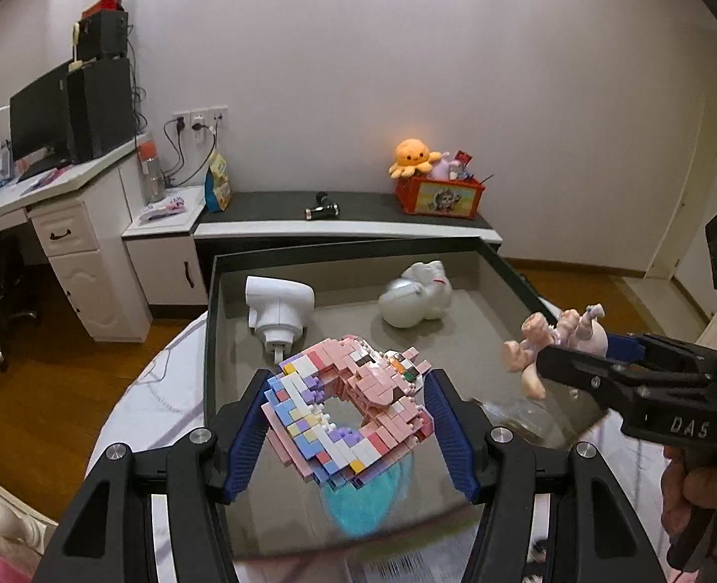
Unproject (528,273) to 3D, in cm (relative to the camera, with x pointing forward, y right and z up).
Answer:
(172.6, 107.7, 11.7)

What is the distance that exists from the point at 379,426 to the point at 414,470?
0.420ft

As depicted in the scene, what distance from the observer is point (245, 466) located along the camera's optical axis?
0.247 feet

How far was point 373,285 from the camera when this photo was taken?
312mm

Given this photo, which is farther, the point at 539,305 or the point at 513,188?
the point at 513,188

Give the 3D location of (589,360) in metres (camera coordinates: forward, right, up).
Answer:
(0.113, 0.111, -0.032)

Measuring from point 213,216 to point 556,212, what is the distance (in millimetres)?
1813

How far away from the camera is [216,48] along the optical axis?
810mm

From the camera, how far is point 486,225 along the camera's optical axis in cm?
122.5

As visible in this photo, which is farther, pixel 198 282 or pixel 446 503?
pixel 198 282

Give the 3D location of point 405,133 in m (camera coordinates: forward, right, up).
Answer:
(1.181, 0.205, 0.675)

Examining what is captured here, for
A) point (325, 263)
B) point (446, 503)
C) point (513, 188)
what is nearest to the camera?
point (446, 503)

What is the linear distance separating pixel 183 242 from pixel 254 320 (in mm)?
881

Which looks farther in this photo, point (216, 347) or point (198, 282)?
point (198, 282)

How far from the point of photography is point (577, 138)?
121.9 centimetres

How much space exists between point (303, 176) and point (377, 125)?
1.262 ft

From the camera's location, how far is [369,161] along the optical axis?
124.6 centimetres

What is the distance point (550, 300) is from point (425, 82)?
1.336 metres

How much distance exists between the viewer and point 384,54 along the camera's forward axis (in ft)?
3.099

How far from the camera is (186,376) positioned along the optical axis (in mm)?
216

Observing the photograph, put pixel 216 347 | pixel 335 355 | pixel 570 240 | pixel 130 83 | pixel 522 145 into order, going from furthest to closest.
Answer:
pixel 570 240 → pixel 522 145 → pixel 130 83 → pixel 216 347 → pixel 335 355

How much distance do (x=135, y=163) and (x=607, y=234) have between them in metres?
2.832

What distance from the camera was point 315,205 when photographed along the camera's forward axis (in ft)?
3.836
